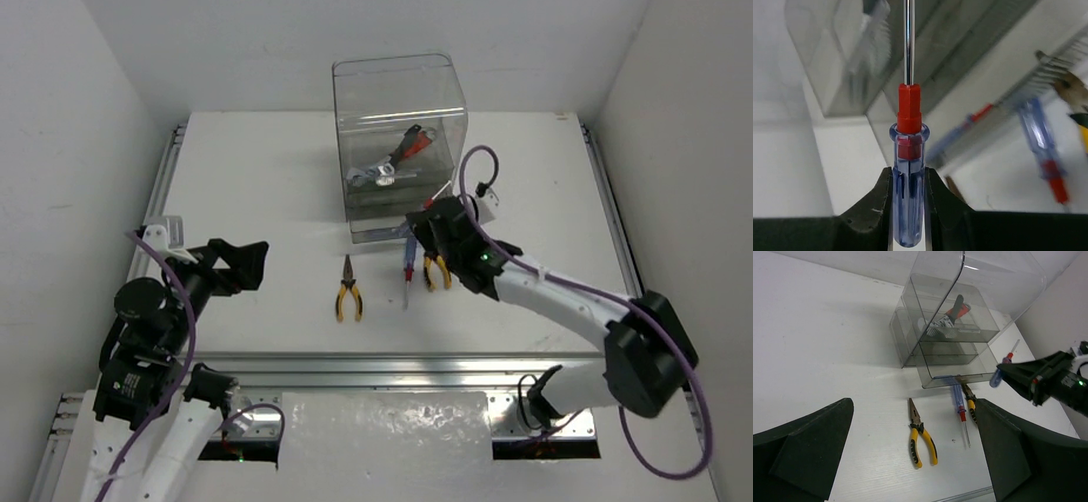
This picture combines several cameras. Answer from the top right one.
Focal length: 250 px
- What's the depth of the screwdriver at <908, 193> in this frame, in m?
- Around 0.135m.
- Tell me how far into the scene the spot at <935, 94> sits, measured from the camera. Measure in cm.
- Looks like 33.7cm.
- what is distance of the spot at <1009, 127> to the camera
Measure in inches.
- It's roughly 11.2in from the lens.
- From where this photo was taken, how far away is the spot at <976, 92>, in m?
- Depth: 0.316m.
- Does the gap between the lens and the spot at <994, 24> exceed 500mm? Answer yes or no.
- no
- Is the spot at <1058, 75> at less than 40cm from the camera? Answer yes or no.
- yes
